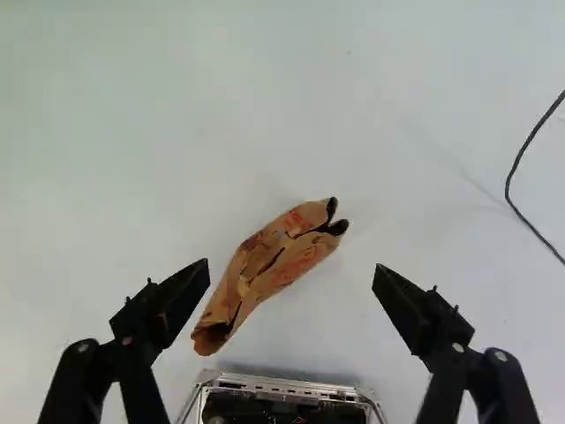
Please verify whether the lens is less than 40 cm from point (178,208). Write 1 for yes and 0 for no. 0
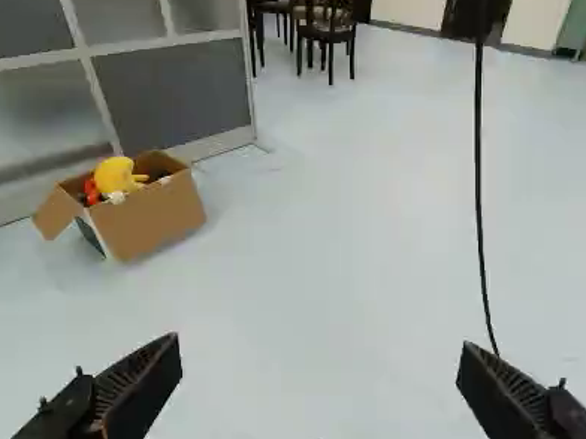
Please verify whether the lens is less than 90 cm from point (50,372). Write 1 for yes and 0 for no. 0
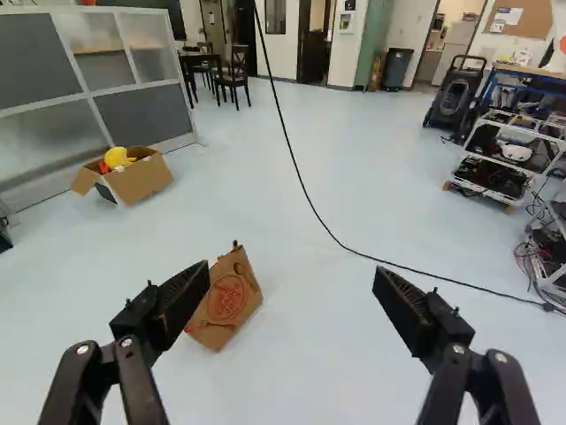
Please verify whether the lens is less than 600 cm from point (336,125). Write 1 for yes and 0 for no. 1
